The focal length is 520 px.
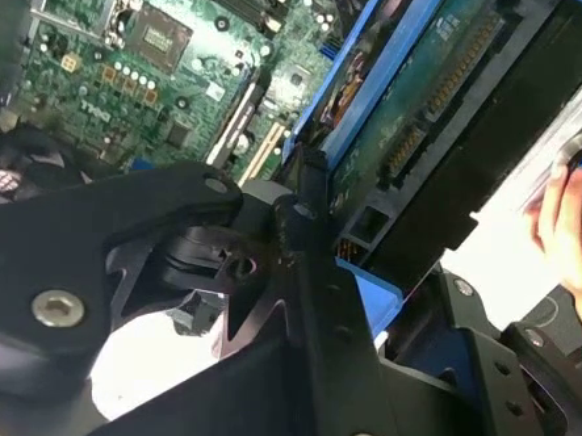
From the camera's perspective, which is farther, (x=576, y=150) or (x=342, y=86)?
(x=576, y=150)

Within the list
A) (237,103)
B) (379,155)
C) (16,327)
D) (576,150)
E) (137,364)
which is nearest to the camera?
(16,327)

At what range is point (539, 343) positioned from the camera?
0.115 meters

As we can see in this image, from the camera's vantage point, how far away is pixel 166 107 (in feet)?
1.470

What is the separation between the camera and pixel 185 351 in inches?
24.39

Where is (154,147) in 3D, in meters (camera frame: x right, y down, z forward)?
(-0.120, -0.062, 0.468)

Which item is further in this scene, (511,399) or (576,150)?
(576,150)

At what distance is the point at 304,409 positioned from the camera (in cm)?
6.7

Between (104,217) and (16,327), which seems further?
(104,217)

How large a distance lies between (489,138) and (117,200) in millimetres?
71

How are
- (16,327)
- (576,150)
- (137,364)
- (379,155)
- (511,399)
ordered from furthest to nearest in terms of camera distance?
(137,364), (576,150), (379,155), (511,399), (16,327)

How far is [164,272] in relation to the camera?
10.2 cm

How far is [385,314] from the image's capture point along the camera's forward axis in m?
0.121

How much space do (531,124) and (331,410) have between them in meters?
0.069

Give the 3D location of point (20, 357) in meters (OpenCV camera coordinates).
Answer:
(-0.032, 0.017, 0.063)

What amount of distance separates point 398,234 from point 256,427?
0.060 metres

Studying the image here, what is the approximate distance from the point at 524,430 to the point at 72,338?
0.221 feet

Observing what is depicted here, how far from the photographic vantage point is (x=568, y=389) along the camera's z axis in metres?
0.101

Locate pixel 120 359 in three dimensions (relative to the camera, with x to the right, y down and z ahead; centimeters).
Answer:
(-20.5, 17.1, 63.5)

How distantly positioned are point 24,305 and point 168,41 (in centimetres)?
38.8

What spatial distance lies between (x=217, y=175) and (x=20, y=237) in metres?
0.045

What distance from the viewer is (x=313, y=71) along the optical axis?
0.422 m

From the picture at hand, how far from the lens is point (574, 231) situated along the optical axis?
0.420 metres
